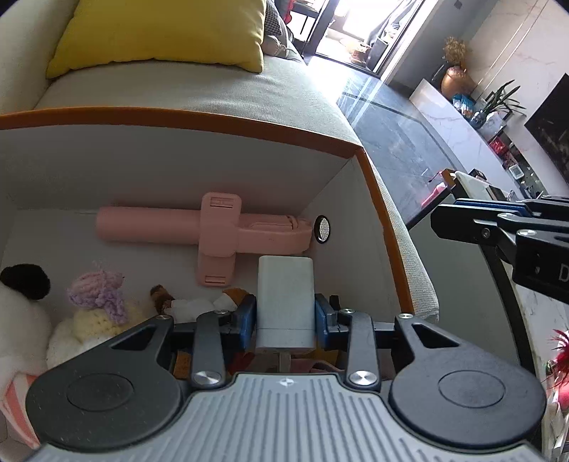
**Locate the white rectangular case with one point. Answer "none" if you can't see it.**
column 285, row 302

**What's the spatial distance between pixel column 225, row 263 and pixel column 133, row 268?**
~7.6 cm

